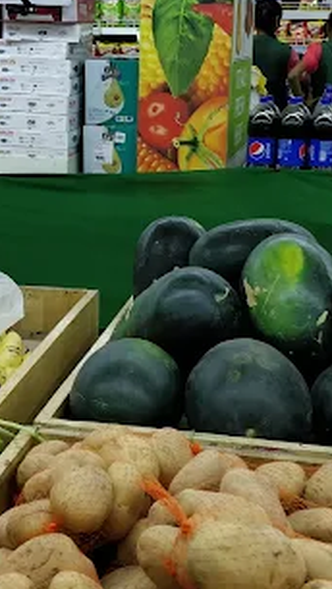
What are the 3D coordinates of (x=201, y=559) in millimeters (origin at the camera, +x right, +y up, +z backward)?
(34, -255, -997)

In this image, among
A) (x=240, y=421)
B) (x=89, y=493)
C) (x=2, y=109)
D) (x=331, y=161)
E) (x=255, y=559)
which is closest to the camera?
(x=255, y=559)

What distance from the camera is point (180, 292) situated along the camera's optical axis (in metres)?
1.74

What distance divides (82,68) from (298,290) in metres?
3.99

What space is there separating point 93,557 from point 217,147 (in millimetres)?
3229

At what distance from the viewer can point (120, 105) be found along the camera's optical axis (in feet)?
17.7

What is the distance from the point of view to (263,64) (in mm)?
5983

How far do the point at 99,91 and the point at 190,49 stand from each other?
1239mm

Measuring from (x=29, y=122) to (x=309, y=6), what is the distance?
187 inches

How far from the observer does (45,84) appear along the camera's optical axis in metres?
5.20

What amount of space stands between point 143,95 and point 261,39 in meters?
1.92

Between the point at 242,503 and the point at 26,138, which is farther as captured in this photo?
the point at 26,138

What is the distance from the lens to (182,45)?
4.24 m

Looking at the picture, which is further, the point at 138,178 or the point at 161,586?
the point at 138,178

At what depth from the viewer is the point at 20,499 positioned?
1.40m

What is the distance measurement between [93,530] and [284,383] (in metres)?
0.49

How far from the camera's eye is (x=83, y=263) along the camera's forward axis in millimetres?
2950

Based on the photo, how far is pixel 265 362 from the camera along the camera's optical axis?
5.20 ft

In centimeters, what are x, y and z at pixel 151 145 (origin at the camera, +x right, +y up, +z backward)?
(-7, 68, -450)

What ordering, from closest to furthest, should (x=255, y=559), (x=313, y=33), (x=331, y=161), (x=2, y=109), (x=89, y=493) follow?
1. (x=255, y=559)
2. (x=89, y=493)
3. (x=331, y=161)
4. (x=2, y=109)
5. (x=313, y=33)

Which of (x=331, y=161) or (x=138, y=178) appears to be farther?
(x=331, y=161)

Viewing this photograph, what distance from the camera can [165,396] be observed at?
1654 millimetres

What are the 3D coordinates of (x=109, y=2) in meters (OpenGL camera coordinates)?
(-0.57, 2.92, -9.65)
